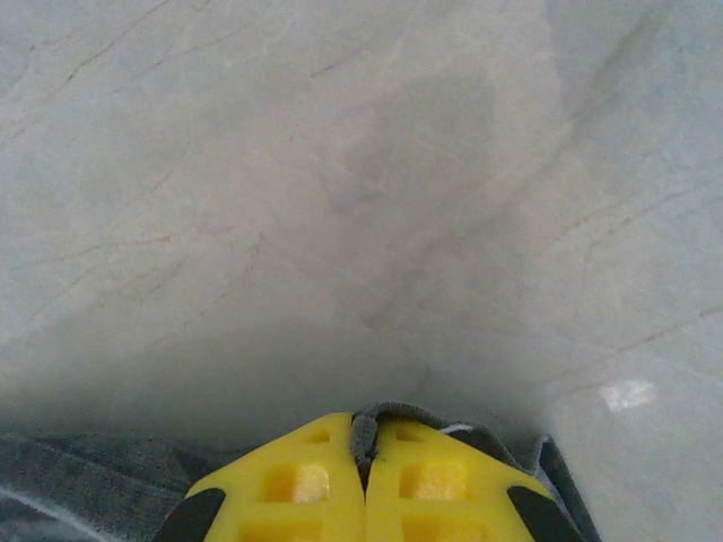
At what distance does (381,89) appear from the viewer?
105mm

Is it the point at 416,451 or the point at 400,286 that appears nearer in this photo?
the point at 416,451

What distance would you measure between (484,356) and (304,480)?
0.220 ft

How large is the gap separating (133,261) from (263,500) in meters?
0.090

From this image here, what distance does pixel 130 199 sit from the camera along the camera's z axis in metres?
0.123

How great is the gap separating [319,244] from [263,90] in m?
0.041

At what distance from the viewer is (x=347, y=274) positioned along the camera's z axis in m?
0.120

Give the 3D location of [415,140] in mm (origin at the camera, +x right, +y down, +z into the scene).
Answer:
(14, -32, 107)

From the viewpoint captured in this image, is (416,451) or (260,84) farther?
(260,84)

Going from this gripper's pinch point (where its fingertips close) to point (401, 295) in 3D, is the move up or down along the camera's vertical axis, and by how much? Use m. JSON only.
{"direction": "up", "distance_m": 0.029}

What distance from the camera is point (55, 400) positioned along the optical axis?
14.8cm

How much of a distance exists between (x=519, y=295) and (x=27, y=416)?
166 mm

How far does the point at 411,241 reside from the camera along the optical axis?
0.115 m

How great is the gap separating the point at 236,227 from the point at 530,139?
7.8 centimetres

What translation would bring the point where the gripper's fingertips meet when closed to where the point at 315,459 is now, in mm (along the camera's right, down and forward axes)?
(-8, -5, -21)

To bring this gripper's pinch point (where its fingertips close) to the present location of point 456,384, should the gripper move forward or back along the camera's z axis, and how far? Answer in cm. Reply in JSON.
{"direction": "forward", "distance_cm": 3.2}

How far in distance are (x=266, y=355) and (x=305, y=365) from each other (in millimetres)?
12

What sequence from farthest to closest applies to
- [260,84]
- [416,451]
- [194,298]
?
[194,298] → [260,84] → [416,451]

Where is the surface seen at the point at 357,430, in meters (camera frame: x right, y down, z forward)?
(0.000, 0.029, 0.080)

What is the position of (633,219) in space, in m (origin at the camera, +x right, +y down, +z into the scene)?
(0.066, -0.013, 0.105)

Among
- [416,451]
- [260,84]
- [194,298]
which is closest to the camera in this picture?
[416,451]

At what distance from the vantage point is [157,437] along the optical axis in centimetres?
14.5

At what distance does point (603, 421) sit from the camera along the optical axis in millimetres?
122

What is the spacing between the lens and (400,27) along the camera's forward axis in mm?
100

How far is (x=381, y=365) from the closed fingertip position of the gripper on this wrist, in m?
0.036

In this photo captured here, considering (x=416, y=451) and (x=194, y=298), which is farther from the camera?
(x=194, y=298)

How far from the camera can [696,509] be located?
12.5 cm
